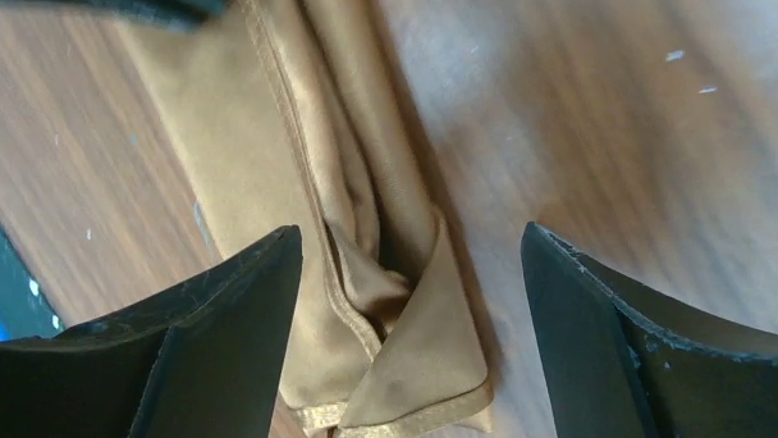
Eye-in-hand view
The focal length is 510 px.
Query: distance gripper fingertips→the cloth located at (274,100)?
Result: 6.5 cm
